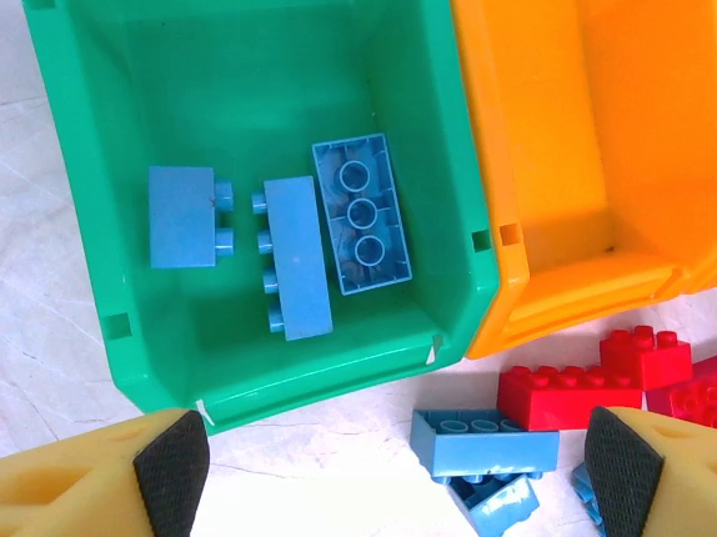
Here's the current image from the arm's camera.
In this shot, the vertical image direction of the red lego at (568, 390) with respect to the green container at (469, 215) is down.
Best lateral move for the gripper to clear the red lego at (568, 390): left.
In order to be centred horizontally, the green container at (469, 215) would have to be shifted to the left.
